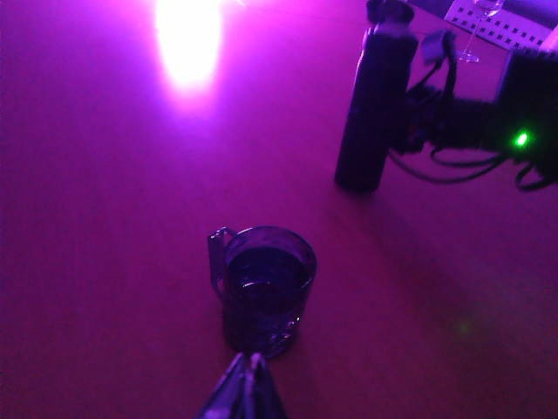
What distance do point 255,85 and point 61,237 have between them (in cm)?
48.8

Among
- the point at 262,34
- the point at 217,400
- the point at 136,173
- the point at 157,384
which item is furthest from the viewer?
the point at 262,34

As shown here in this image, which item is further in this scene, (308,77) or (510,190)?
(308,77)

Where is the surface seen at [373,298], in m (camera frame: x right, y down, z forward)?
(0.094, 0.096, 0.429)

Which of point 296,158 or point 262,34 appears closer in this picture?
point 296,158

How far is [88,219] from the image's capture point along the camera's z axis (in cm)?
46.1

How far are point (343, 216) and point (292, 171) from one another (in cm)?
11.4

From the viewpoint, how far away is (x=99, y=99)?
26.18 inches

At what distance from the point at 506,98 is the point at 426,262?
0.202m

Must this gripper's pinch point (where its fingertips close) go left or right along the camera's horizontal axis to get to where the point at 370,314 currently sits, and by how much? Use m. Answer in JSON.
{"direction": "right", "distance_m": 0.097}

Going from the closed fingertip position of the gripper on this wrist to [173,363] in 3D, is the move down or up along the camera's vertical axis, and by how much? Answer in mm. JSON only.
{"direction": "down", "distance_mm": 95}

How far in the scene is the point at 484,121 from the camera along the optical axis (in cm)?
44.0

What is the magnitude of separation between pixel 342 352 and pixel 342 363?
0.011 m

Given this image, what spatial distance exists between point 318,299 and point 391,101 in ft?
0.806

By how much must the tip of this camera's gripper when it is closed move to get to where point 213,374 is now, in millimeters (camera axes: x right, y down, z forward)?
(-54, 104, 250)

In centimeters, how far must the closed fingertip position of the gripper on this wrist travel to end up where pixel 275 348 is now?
26.8

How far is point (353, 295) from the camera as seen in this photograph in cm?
42.9

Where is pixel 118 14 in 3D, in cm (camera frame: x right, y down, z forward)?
(-41.4, -48.2, 97.9)

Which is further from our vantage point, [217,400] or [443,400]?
[443,400]

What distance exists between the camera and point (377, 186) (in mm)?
575

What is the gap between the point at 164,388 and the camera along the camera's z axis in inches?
12.99

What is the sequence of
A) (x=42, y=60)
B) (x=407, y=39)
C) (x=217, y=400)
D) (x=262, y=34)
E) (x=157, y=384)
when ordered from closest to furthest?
(x=217, y=400), (x=157, y=384), (x=407, y=39), (x=42, y=60), (x=262, y=34)

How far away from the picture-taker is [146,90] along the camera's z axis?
71.1 centimetres

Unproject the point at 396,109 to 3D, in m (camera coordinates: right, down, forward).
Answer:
(0.131, -0.120, 0.473)

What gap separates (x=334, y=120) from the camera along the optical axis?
0.727 metres

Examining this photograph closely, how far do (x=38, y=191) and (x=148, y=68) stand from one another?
39.1 centimetres

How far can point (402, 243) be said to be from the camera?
502 mm
